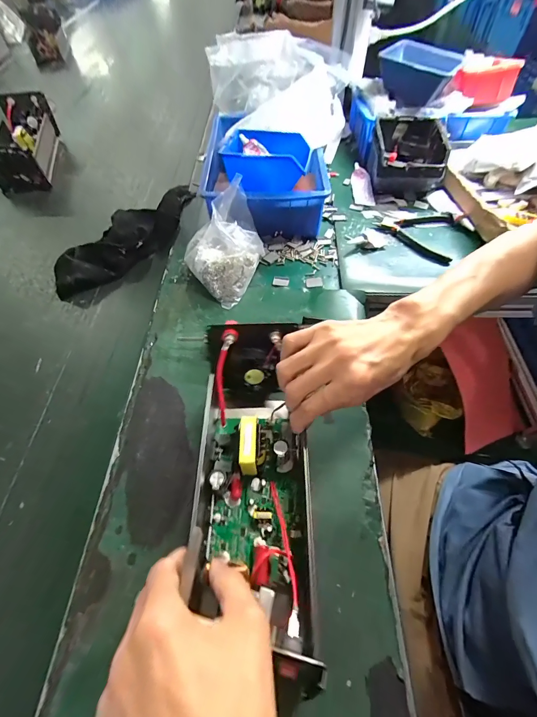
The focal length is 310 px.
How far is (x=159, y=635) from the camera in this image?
15.4cm

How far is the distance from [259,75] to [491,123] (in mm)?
456

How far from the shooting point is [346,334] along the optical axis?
0.265 meters

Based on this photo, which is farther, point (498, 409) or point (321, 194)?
point (498, 409)

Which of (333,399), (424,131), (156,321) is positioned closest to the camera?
(333,399)

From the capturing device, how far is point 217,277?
44.0 centimetres

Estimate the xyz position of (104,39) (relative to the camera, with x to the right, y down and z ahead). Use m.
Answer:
(-0.960, -1.869, 1.827)

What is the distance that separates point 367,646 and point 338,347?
0.243 metres

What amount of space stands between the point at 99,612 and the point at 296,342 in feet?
0.939

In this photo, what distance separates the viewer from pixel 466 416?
1.070 metres

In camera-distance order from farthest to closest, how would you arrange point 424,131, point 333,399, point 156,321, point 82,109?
1. point 82,109
2. point 424,131
3. point 156,321
4. point 333,399

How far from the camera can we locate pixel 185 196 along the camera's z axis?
0.602m

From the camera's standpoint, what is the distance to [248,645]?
0.162 meters

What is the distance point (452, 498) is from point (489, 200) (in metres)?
0.482

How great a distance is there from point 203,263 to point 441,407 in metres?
0.926

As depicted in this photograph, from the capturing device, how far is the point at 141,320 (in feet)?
1.626

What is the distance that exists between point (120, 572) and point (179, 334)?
0.266 m

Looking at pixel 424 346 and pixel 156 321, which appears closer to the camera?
pixel 424 346

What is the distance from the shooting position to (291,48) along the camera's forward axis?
54.0 centimetres

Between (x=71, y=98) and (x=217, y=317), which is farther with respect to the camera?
(x=71, y=98)

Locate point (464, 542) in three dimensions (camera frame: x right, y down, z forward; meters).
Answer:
(0.237, 0.222, 0.376)

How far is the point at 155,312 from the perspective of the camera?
0.453 meters

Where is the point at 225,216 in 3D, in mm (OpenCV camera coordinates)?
(-64, -211, 464)
